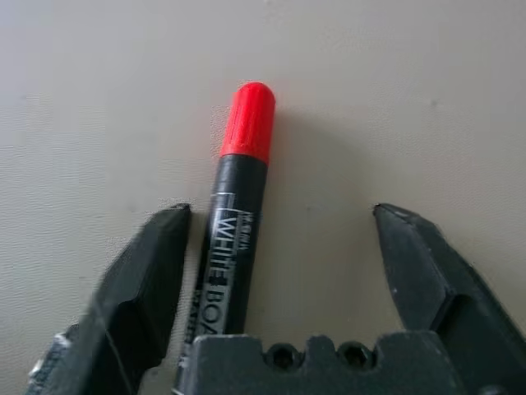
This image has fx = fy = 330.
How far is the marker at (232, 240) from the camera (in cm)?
11.0
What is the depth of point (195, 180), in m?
0.126
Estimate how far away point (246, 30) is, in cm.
14.5
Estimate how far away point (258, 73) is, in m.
0.141
